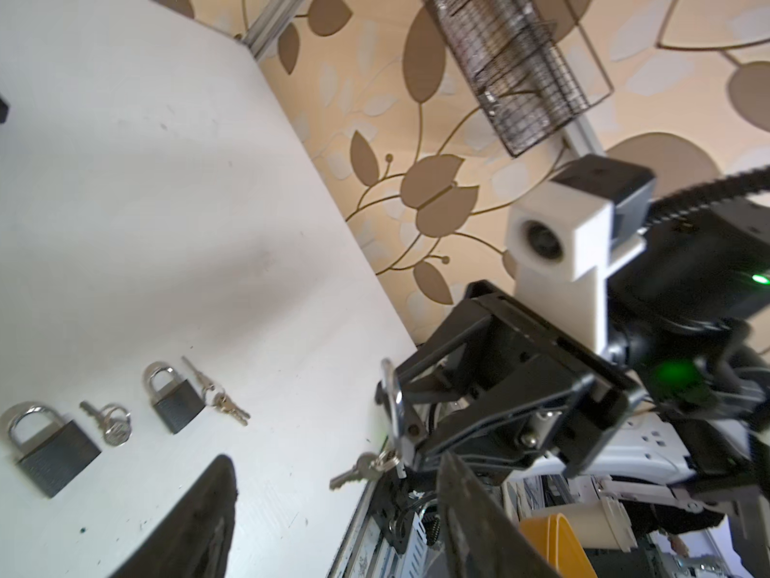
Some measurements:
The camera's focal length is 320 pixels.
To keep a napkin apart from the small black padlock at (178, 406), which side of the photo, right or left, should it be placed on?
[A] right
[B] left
A
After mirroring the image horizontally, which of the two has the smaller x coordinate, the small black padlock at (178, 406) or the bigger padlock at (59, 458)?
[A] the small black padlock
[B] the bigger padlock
A
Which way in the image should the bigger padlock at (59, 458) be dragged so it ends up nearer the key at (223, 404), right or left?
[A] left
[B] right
B
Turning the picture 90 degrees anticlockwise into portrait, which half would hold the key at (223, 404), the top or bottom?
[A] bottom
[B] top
A
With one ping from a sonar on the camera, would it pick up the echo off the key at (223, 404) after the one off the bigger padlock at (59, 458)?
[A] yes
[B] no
A
